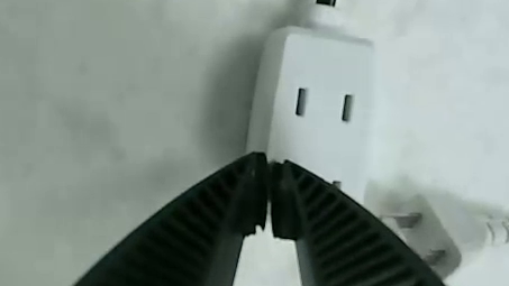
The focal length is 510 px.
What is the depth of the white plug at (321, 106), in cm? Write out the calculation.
True span ≈ 3.7 cm
Edges: (254, 96), (373, 115)
Span in pixels = √((373 - 254)² + (115 - 96)²) = 121 px
Depth = focal length · true span / span in pixels = 510 · 3.7 / 121 = 15.6 cm
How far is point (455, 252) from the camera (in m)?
0.167
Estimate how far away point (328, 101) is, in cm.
15.2
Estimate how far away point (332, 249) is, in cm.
9.9
